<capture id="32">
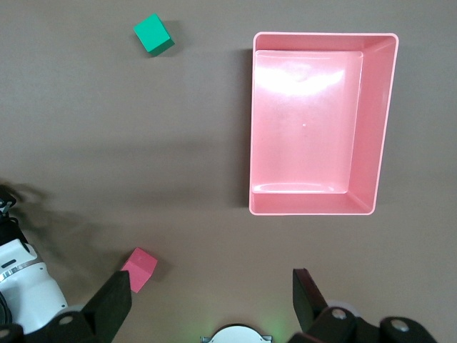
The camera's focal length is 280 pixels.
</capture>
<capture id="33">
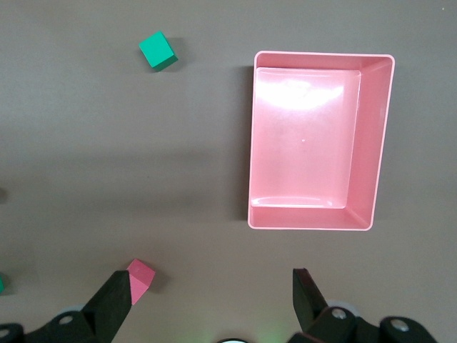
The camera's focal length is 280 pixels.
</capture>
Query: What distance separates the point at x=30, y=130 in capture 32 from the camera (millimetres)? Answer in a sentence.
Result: Looking through the camera, the point at x=30, y=130 in capture 32 is about 583 millimetres away.
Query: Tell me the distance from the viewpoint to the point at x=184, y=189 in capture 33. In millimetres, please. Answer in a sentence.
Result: The point at x=184, y=189 in capture 33 appears at a camera distance of 618 millimetres.
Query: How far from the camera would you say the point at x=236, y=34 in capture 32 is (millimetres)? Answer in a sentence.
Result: The image puts the point at x=236, y=34 in capture 32 at a depth of 537 millimetres.
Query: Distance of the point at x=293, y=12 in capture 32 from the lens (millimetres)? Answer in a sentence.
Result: The point at x=293, y=12 in capture 32 has a depth from the camera of 527 millimetres.
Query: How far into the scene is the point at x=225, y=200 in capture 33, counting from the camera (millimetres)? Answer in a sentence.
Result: From the lens, the point at x=225, y=200 in capture 33 is about 624 millimetres away.
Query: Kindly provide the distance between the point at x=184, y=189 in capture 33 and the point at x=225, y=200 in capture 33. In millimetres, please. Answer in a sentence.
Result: The actual distance between the point at x=184, y=189 in capture 33 and the point at x=225, y=200 in capture 33 is close to 96 millimetres.
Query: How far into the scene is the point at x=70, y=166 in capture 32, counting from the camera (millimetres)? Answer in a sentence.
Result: The camera is separated from the point at x=70, y=166 in capture 32 by 604 millimetres.
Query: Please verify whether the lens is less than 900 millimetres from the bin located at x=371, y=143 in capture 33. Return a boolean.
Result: True
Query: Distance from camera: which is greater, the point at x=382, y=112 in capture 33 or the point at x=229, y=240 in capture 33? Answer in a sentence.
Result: Comparing the point at x=229, y=240 in capture 33 and the point at x=382, y=112 in capture 33, the more distant object is the point at x=229, y=240 in capture 33.
